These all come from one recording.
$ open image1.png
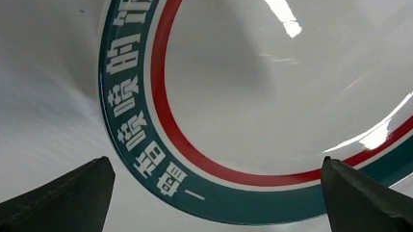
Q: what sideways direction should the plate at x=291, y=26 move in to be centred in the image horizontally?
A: Left
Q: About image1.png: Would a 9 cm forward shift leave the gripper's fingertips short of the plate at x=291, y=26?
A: No
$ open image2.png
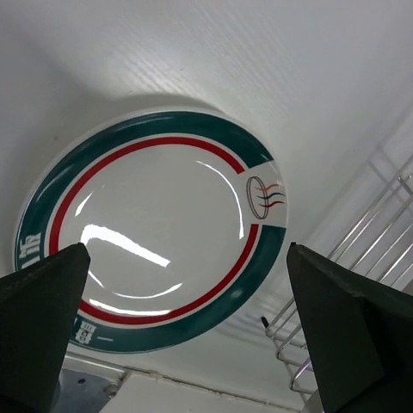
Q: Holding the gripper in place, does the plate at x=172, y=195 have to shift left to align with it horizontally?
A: No
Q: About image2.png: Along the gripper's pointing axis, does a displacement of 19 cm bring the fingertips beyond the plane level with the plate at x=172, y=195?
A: Yes
